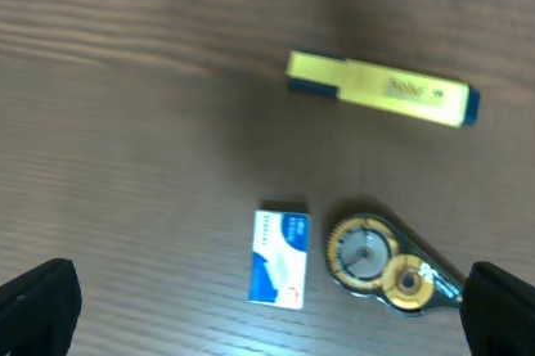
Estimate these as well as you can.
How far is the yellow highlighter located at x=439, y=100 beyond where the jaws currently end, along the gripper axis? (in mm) 163 millimetres in the pointing direction.
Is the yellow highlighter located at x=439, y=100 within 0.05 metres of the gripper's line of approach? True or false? false
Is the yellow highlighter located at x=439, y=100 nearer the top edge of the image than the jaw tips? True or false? True.
